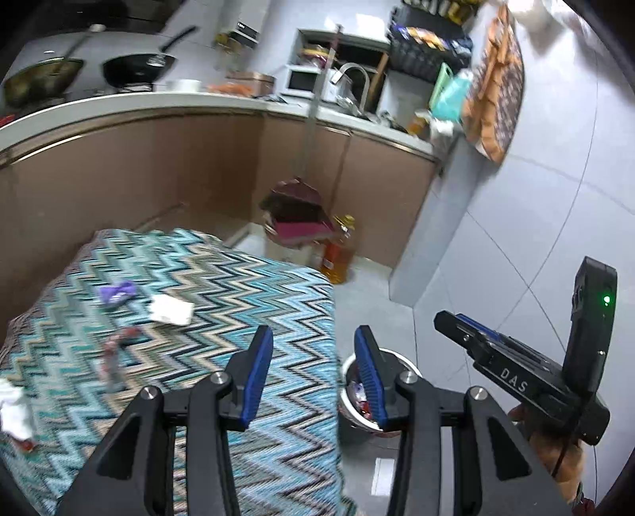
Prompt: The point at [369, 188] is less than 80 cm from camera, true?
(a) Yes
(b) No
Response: b

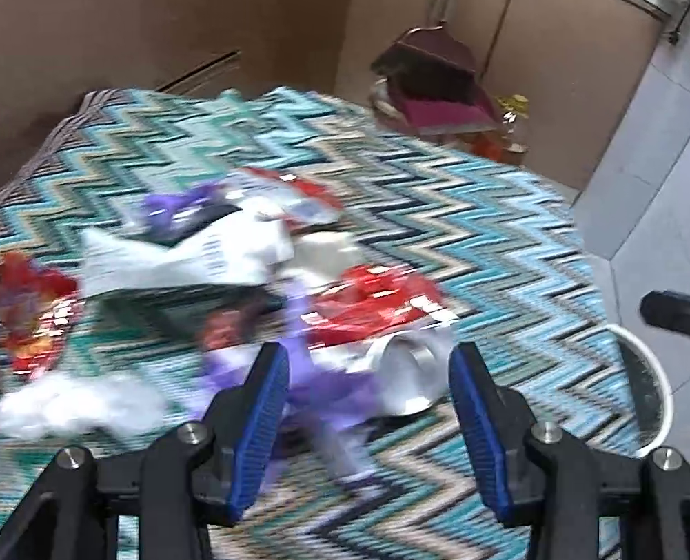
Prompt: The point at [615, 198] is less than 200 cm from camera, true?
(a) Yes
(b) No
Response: a

